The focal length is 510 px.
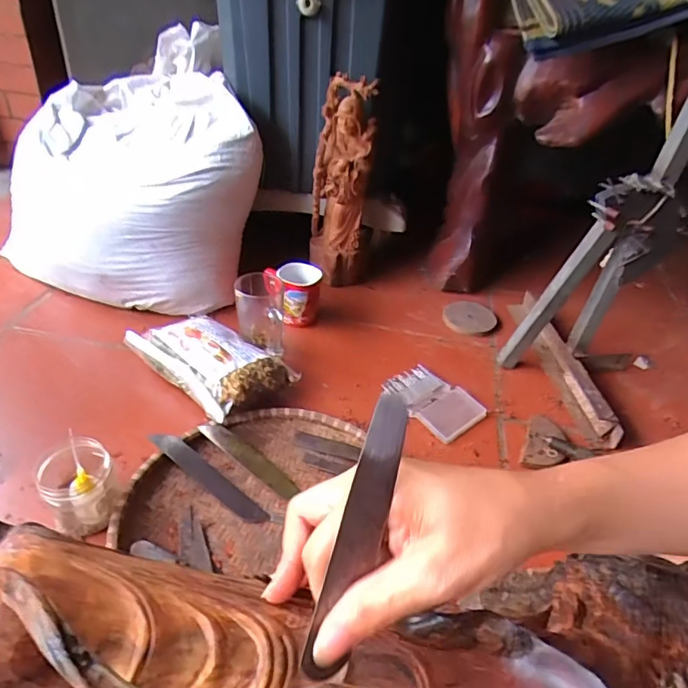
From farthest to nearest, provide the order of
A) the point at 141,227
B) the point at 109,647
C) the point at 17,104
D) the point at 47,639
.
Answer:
the point at 17,104
the point at 141,227
the point at 109,647
the point at 47,639

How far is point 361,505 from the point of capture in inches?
8.86

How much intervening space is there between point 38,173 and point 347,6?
64.0cm

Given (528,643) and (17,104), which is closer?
(528,643)

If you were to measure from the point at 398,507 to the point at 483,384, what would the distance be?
0.628m

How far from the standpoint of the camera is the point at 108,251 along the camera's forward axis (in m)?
0.872

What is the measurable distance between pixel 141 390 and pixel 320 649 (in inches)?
25.85

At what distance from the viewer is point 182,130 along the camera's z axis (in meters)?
0.921

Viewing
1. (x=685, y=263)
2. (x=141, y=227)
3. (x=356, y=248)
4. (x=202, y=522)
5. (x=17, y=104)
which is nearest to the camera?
(x=202, y=522)

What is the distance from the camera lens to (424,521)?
0.223m

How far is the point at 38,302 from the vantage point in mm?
955

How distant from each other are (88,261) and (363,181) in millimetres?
507

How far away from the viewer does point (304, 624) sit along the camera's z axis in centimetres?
25.2

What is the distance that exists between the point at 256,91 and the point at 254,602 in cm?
96.3

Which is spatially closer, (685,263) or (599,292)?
(599,292)

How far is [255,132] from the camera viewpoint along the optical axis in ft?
3.075

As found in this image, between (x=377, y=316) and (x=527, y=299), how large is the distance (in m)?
0.291

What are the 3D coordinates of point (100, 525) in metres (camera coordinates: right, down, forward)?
(-0.267, 0.199, 0.564)

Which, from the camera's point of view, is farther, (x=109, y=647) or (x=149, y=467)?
(x=149, y=467)

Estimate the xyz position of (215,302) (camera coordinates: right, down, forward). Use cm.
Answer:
(-22.8, -7.4, 90.9)

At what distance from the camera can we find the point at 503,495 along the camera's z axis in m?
0.227

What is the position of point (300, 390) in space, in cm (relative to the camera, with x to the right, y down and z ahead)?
(-6.4, 6.9, 75.9)

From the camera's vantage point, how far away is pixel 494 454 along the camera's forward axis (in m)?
0.708
